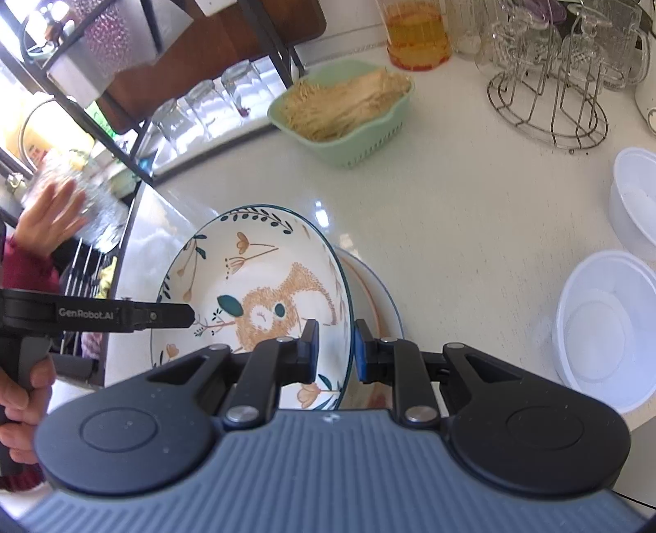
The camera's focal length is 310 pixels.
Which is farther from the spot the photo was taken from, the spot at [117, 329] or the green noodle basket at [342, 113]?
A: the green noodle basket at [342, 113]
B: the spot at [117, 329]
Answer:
A: the green noodle basket at [342, 113]
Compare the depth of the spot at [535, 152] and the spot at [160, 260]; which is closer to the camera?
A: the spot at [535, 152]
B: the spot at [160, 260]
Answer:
A: the spot at [535, 152]
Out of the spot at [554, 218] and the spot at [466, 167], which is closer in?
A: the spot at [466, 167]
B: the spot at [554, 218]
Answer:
B: the spot at [554, 218]
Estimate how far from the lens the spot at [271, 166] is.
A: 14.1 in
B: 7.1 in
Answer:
A: 14.1 in
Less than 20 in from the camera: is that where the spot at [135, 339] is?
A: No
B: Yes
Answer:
B: Yes
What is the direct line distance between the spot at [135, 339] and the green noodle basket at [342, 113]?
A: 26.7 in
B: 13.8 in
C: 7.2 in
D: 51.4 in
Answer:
B: 13.8 in
